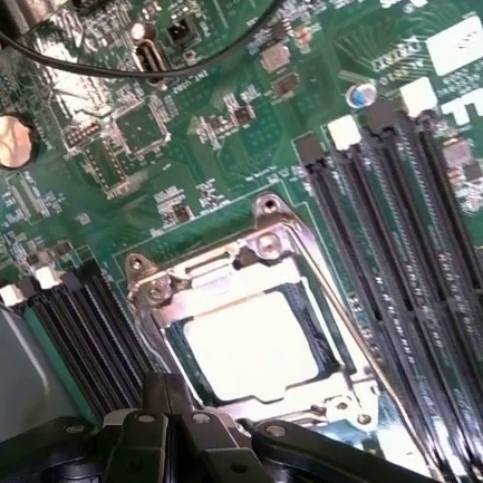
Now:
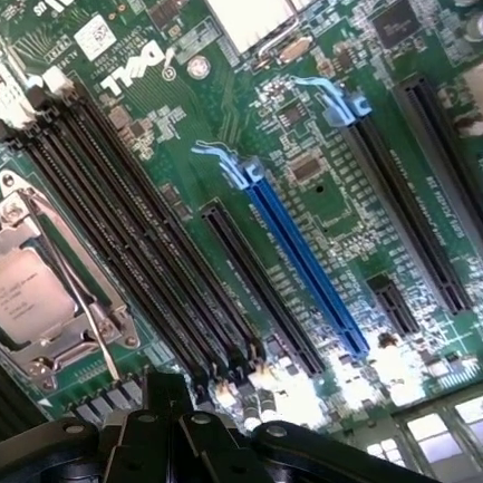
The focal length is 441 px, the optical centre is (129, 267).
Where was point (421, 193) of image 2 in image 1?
out of view
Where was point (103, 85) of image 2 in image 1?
[444, 109]
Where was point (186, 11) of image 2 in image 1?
out of view
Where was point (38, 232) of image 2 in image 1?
[297, 277]
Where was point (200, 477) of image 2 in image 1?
on the gripper
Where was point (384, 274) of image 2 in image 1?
out of view
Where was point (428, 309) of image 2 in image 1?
out of view
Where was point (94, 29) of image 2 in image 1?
[460, 35]
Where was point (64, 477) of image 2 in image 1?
on the gripper
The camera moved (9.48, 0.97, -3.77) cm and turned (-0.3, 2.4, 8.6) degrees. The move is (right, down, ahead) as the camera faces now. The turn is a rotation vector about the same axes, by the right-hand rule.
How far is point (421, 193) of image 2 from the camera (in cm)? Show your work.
Match in image 1: out of view, so can't triangulate
Depth ≈ 16.8 cm
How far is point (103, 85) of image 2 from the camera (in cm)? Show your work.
Match in image 1: (444, 109)
Lens distortion: small
With the camera's turn undone = (444, 109) rotated by (0.3, -2.4, -8.6) degrees = (391, 68)
Disparity in x = 391 - 103 = 288 px
Pixels from centre = 391 - 129 = 262 px
Depth = (focal length · move right - pixels from centre · move ahead) / disparity = (441 · 9.48 - 262 · (-3.77)) / 288 = (4180.68 - (-987.74)) / 288 = 5168.42 / 288 = 17.9 cm
